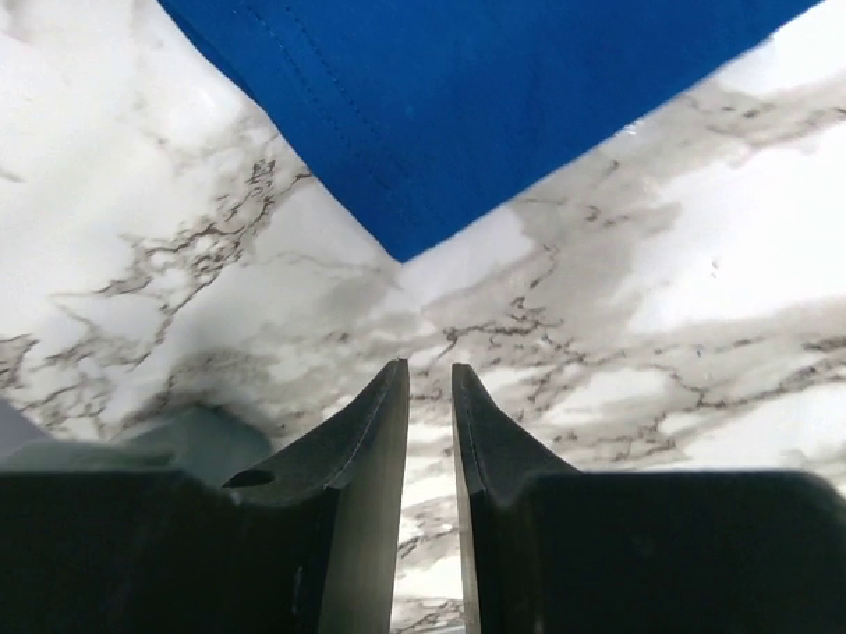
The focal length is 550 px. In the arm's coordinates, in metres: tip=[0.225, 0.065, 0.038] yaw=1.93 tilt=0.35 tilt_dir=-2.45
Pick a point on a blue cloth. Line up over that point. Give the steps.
Blue cloth: at (432, 89)
Going straight down, the gripper lands at: (440, 319)
Gap right in the picture ≈ 0.000 m
Gap up in the picture ≈ 0.071 m
Picture right, in the arm's axes = (cos(yaw), sin(yaw)) = (cos(1.93), sin(1.93)) = (-0.352, 0.936)
Picture up, in the arm's axes = (-sin(yaw), cos(yaw)) = (-0.936, -0.352)
Move = gap right * picture right + gap up * picture up = 0.000 * (-0.352, 0.936) + 0.071 * (-0.936, -0.352) = (-0.066, -0.025) m
New position = tip + move = (0.225, 0.065) + (-0.066, -0.025) = (0.159, 0.040) m
Distance to move = sqrt((-0.066)^2 + (-0.025)^2) = 0.071 m
Lined up to begin with (within 0.02 m)? 0.071 >= 0.02, so no
